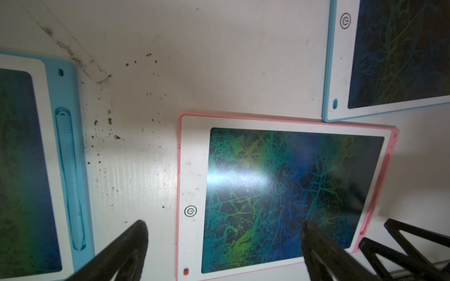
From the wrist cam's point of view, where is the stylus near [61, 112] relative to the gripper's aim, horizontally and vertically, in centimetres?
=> left: 12.5, up: 5.1
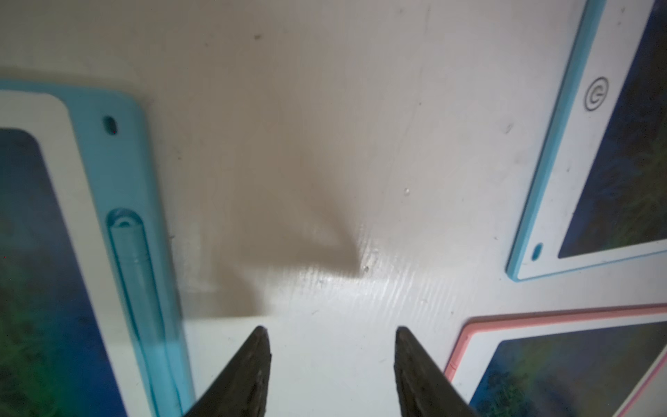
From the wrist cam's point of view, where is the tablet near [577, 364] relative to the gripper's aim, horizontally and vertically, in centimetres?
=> right: 21.4, down: 11.7
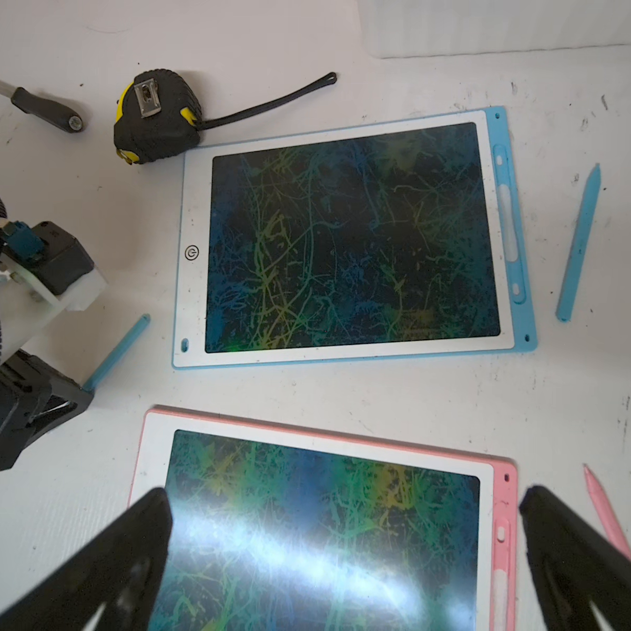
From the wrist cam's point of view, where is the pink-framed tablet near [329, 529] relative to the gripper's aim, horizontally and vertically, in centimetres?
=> left: 0.7, down: 15.0
